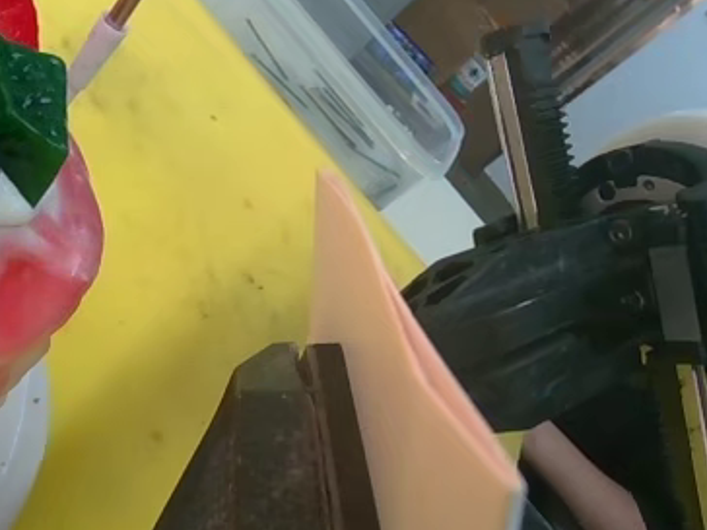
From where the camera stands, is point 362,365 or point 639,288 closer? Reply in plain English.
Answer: Between point 362,365 and point 639,288, the lens is nearest to point 362,365.
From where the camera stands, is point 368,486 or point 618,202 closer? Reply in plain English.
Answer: Between point 368,486 and point 618,202, the lens is nearest to point 368,486.
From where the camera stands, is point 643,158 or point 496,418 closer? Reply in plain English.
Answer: Between point 643,158 and point 496,418, the lens is nearest to point 496,418.
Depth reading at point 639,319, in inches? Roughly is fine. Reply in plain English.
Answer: In this image, the depth of point 639,319 is roughly 6 inches.
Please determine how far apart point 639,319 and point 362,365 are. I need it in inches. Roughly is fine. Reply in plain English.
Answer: In the real scene, point 639,319 and point 362,365 are separated by 4 inches, point to point.
